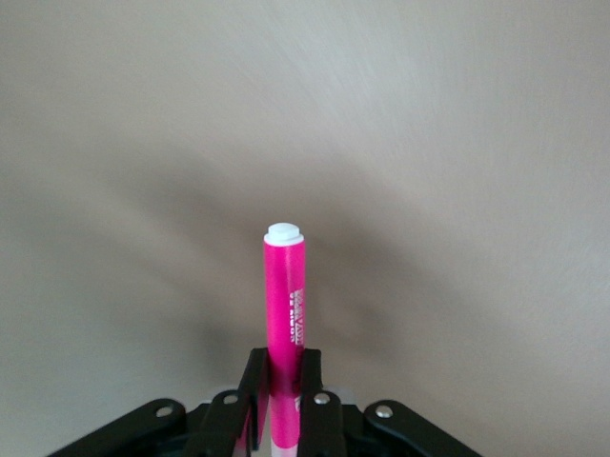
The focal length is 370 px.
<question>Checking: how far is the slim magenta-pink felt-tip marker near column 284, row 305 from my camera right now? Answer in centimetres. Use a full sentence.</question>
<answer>The camera sees the slim magenta-pink felt-tip marker near column 284, row 305 at a depth of 14.5 cm.</answer>
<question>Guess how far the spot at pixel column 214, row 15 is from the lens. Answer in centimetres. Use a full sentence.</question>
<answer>The distance between the lens and the spot at pixel column 214, row 15 is 17.2 cm.</answer>
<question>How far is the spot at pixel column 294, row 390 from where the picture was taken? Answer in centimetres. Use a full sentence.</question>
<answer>From the viewpoint of this photo, the spot at pixel column 294, row 390 is 15.6 cm away.</answer>
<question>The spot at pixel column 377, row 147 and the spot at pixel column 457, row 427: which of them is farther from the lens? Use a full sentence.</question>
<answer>Of the spot at pixel column 377, row 147 and the spot at pixel column 457, row 427, the more remote from the camera is the spot at pixel column 457, row 427.</answer>
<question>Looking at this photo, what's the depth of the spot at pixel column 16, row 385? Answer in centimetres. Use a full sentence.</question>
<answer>The spot at pixel column 16, row 385 has a depth from the camera of 23.2 cm.</answer>
